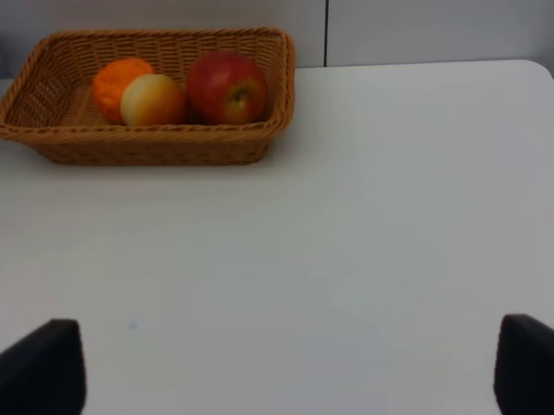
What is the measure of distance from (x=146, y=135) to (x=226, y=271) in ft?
0.494

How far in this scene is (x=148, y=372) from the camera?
40.3 centimetres

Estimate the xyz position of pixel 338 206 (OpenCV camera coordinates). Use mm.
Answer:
(62, -5, 517)

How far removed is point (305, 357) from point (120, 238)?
0.213m

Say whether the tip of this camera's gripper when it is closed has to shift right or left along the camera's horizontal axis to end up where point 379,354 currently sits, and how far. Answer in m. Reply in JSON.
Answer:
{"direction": "right", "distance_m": 0.076}

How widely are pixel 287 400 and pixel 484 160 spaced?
1.092 feet

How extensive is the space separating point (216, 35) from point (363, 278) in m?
0.340

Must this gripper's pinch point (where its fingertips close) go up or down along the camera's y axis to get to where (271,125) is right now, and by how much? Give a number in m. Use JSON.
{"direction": "up", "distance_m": 0.113}

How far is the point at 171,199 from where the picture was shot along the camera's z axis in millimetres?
531

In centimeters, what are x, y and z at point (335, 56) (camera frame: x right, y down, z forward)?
(7.6, -19.9, 67.5)

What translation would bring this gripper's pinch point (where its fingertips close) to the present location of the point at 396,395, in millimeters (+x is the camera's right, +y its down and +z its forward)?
(83, 104, 265)

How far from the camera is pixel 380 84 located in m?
0.658

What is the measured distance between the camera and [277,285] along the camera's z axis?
1.489ft

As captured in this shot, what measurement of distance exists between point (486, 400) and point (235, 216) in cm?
26.7

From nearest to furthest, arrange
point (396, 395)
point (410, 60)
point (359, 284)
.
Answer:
point (396, 395) → point (359, 284) → point (410, 60)

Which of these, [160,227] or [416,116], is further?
[416,116]

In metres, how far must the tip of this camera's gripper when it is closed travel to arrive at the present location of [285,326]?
0.312

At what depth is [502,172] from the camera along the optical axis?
1.776 ft

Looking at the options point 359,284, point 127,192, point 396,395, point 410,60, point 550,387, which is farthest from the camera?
point 410,60

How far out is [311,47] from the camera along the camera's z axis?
2.174 ft

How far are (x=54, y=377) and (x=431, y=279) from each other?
391 mm

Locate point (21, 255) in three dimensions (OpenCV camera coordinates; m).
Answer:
(-0.236, 0.041, 0.487)

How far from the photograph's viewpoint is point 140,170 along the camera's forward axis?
1.846 feet

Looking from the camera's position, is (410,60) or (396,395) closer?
(396,395)

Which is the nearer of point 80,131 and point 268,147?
point 80,131

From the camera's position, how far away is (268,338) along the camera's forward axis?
16.49 inches

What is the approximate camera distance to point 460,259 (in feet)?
1.528
